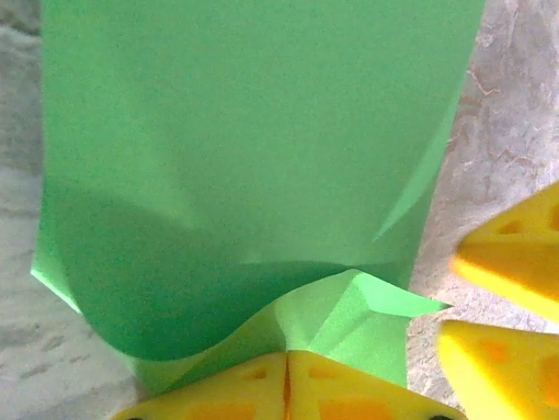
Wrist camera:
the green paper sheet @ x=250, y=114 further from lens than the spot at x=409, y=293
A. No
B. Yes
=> A
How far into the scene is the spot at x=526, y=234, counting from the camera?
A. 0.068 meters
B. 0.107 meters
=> B
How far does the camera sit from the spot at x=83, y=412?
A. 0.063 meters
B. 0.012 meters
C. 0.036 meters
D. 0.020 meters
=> A
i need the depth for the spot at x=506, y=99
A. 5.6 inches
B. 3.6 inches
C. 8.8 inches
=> A
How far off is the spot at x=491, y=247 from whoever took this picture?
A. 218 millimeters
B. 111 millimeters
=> B
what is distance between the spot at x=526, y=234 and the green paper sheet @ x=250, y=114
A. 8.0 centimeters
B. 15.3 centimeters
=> A
